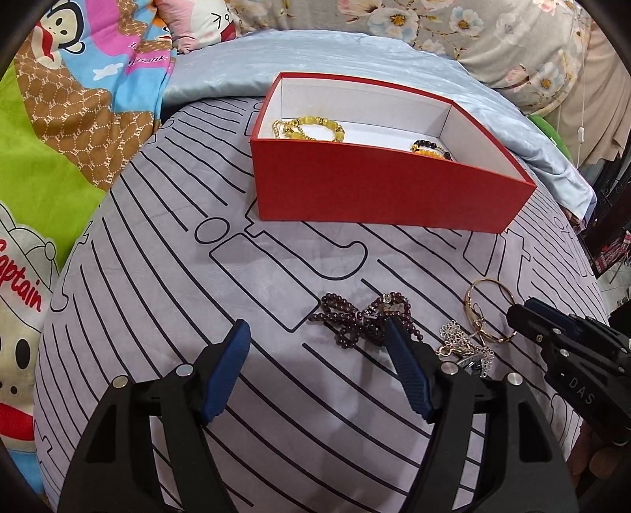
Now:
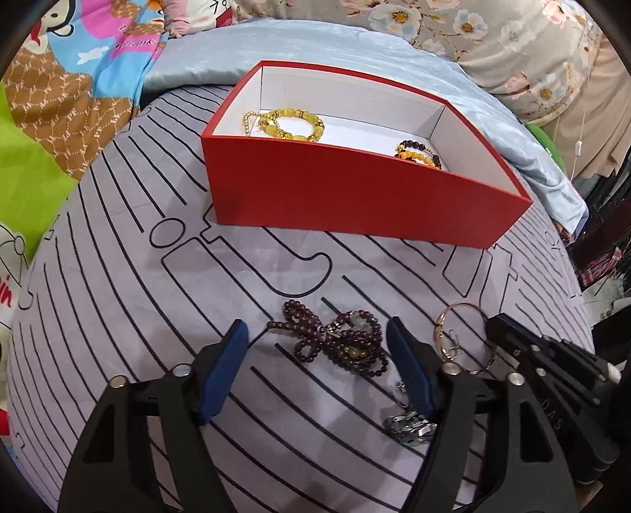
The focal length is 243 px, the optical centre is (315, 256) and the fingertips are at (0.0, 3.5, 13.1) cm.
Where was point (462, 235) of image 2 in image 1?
[477, 222]
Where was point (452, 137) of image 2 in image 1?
[461, 134]
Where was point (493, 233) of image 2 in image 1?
[504, 218]
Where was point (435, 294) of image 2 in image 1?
[459, 274]
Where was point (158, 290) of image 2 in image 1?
[208, 281]
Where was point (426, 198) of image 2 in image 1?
[444, 188]
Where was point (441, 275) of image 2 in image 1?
[462, 257]
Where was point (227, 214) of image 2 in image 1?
[269, 210]
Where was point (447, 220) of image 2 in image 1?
[462, 209]
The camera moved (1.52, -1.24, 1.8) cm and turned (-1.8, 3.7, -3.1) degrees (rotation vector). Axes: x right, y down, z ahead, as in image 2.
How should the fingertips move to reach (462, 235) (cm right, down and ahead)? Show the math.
Match in image 1: (477, 222)
Lens distortion: too large to triangulate
Depth ≈ 16.5 cm
Right of the camera ≈ 11.5 cm
Down from the camera ≈ -1.6 cm
From the fingertips = (right, down, depth) - fingertips = (11.5, -1.6, 16.5) - (0.0, 3.5, 13.1) = (11.5, -5.1, 3.4) cm
Between the fingers? no
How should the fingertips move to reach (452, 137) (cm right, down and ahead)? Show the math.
Match in image 1: (461, 134)
Lens distortion: too large to triangulate
Depth ≈ 22.7 cm
Right of the camera ≈ 16.1 cm
Down from the camera ≈ -13.9 cm
From the fingertips = (right, down, depth) - fingertips = (16.1, -13.9, 22.7) - (0.0, 3.5, 13.1) = (16.1, -17.4, 9.6) cm
Between the fingers? no
